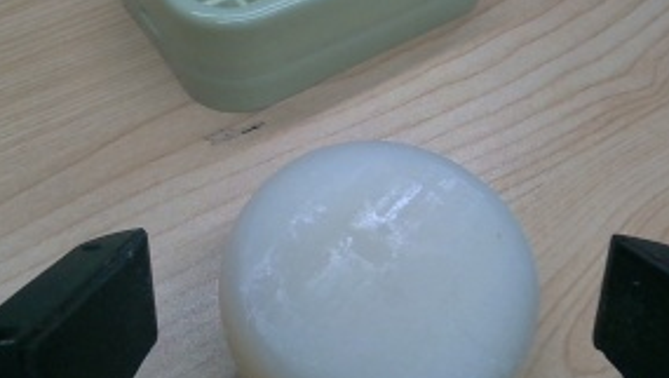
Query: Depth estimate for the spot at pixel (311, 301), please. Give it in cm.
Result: 9.5 cm
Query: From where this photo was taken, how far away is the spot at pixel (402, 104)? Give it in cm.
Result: 17.2 cm
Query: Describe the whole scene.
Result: A smooth, round, off-white object that looks like a bar of soap rests on a light wooden surface. Dark gripper fingers are visible at the left and right edges. Part of a pale green container with rounded corners is at the top.
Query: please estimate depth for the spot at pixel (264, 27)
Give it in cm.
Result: 14.8 cm
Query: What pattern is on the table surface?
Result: Wood grain lines
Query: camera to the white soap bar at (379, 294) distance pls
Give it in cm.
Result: 9.5 cm
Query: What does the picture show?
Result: A round, whitish object like a bar of soap sits on a wooden surface between two dark gripper fingers, with part of a green container behind it.
